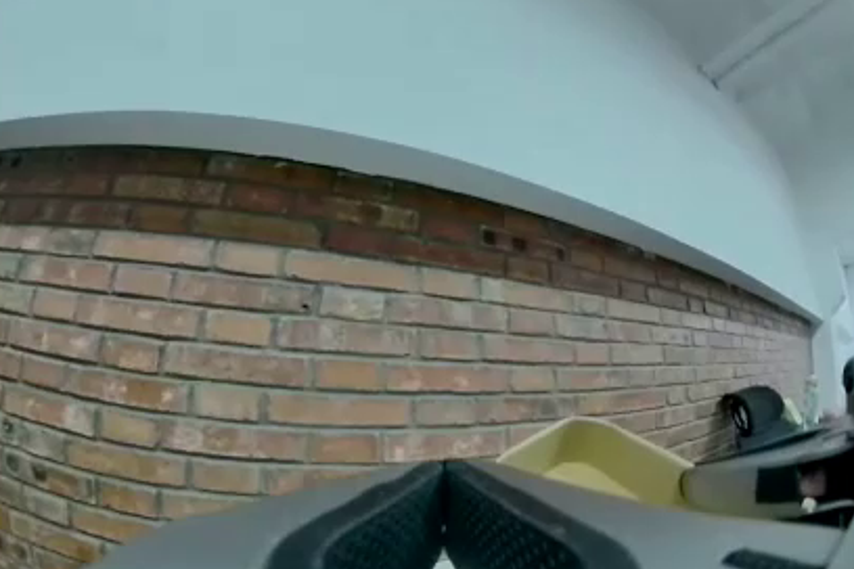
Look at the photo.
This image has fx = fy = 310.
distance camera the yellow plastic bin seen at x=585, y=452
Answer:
21.0 centimeters
